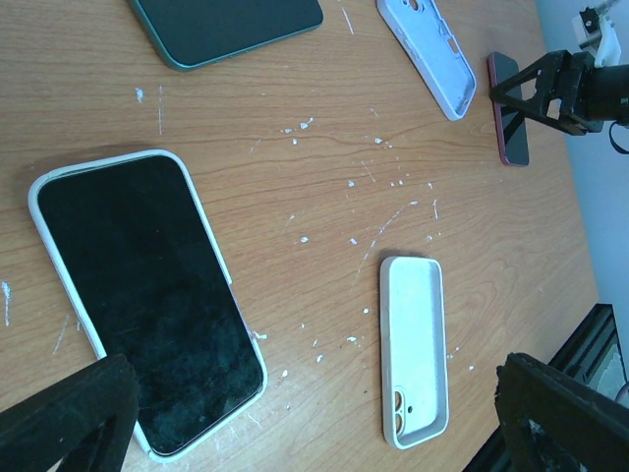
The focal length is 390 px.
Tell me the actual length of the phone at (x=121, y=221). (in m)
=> Approx. 0.150 m.
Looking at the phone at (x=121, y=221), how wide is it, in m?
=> Approx. 0.075 m.
